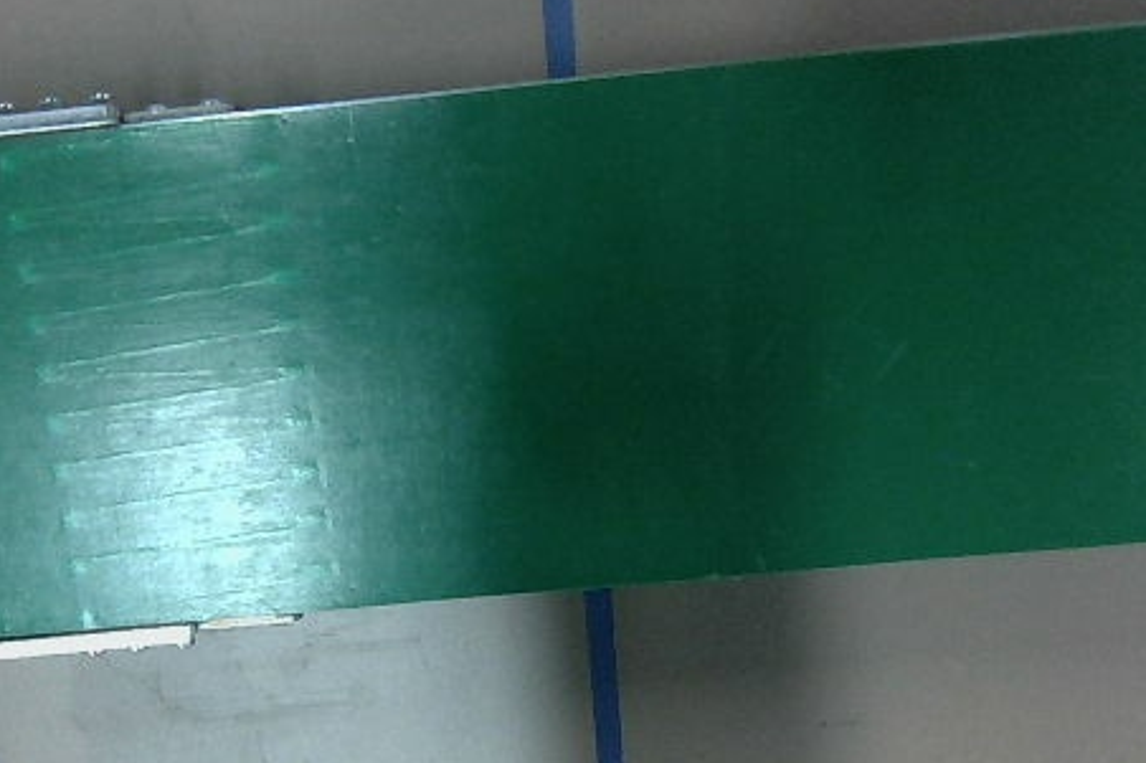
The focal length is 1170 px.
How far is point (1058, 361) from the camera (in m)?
0.354
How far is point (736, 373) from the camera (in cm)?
35.7
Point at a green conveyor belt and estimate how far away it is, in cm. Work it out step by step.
Pixel: (888, 305)
Opposite edges: (557, 84), (604, 584)
Span in pixels = √((604 - 557)² + (584 - 84)²) = 502 px
True span ≈ 15.0 cm
Distance from the camera = focal length × true span / span in pixels = 1170 × 15.0 / 502 = 35.0 cm
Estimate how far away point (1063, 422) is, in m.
0.358
